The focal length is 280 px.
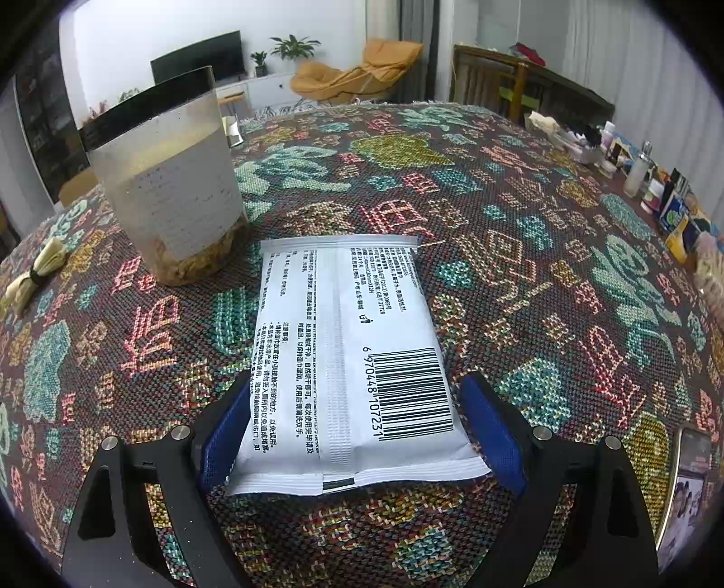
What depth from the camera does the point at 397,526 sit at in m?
0.08

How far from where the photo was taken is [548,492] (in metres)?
0.04

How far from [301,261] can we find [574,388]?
0.17 metres

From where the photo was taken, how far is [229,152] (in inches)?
5.50

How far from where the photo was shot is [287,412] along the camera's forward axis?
0.341 ft

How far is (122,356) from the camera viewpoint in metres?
0.12

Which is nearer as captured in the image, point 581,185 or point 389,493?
point 389,493

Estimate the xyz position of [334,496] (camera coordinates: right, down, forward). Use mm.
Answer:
(-9, 75, 87)

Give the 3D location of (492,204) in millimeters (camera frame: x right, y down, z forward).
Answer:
(113, -80, 207)

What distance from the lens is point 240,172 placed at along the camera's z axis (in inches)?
9.75

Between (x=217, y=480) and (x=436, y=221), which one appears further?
(x=436, y=221)

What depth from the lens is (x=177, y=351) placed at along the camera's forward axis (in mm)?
128

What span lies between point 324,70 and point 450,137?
1.95 meters

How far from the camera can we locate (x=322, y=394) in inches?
4.31

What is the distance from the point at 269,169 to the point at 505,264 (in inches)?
8.91

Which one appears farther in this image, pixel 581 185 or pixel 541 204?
pixel 581 185

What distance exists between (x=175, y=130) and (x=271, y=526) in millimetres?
180

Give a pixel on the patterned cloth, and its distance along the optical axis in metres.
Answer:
(520, 253), 0.171 metres
